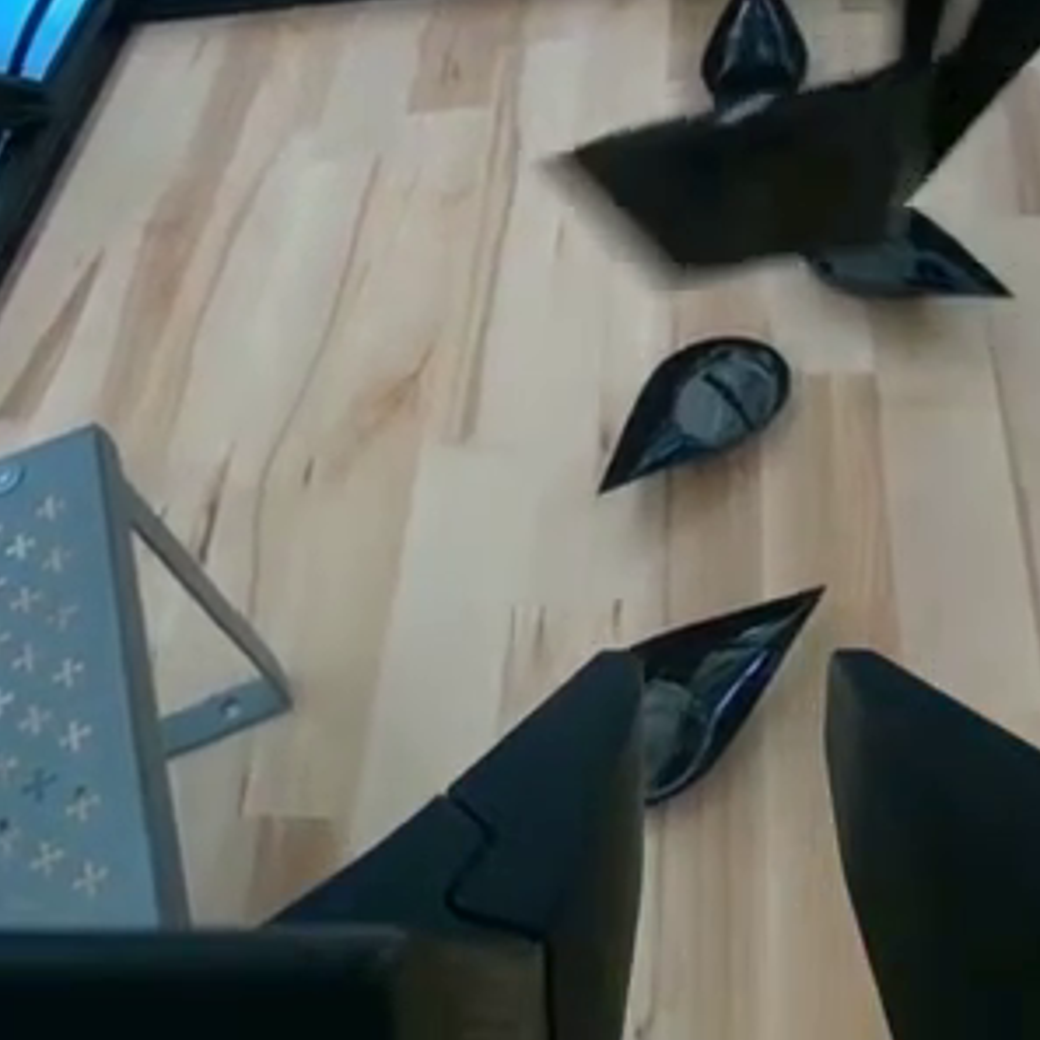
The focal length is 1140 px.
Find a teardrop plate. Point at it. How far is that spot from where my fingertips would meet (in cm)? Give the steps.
Where the fingertips would meet: at (743, 710), depth: about 11.0 cm
Teardrop plate: at (716, 695), depth: about 34.9 cm
Forward = object depth - fingertip depth = 34.9 - 11.0 = 23.9 cm
Right of the fingertips: about 1.4 cm
Down from the fingertips: about 3.7 cm
Distance = sqrt(forward^2 + right^2 + down^2) = sqrt(23.9^2 + 1.4^2 + 3.7^2) = 24.2 cm
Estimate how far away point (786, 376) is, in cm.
43.2
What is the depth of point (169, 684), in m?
0.398
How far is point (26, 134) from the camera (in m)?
0.583
